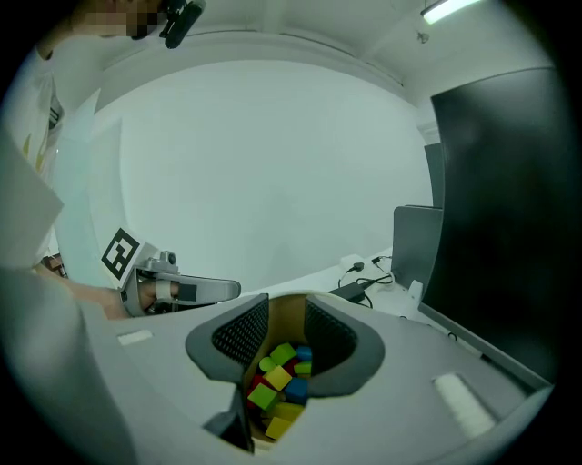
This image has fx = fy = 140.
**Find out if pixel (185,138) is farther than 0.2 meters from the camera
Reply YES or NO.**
YES

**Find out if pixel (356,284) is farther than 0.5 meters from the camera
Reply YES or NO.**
NO

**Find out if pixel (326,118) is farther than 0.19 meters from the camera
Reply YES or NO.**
YES

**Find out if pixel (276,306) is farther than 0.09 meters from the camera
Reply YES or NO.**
YES

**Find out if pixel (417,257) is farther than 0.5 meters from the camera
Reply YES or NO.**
NO

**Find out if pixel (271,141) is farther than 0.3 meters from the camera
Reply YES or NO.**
YES

